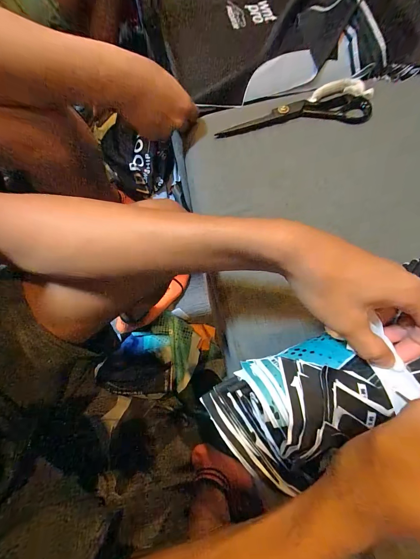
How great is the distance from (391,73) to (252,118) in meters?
0.248

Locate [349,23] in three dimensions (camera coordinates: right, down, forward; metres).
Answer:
(0.236, -0.432, 0.440)

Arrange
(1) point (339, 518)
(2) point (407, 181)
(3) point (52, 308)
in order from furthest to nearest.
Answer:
(2) point (407, 181) > (3) point (52, 308) > (1) point (339, 518)

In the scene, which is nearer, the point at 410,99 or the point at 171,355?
the point at 410,99

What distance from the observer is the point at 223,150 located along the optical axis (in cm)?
41.1

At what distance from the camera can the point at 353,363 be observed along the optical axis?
20.7 cm

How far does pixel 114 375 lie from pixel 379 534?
57.8 cm

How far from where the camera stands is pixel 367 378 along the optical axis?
0.199 m

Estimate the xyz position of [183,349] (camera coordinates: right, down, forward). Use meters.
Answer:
(-0.064, 0.172, 0.636)

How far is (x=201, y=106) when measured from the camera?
0.421 m

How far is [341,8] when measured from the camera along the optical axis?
45.6 centimetres

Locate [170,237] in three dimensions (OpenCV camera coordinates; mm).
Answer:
(-29, -30, 188)

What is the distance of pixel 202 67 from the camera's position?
0.744 m

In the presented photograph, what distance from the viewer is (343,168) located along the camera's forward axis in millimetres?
488

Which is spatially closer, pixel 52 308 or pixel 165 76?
pixel 52 308

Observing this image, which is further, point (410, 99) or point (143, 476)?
point (143, 476)

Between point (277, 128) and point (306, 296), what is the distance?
32.8 cm

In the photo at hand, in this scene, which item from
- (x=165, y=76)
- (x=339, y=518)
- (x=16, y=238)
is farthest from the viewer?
(x=165, y=76)

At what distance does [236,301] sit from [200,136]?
25.9 centimetres

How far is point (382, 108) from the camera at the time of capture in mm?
398

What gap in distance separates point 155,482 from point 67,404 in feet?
0.878

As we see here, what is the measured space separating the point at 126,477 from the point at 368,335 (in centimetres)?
63.4

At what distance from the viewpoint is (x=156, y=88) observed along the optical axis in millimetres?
335
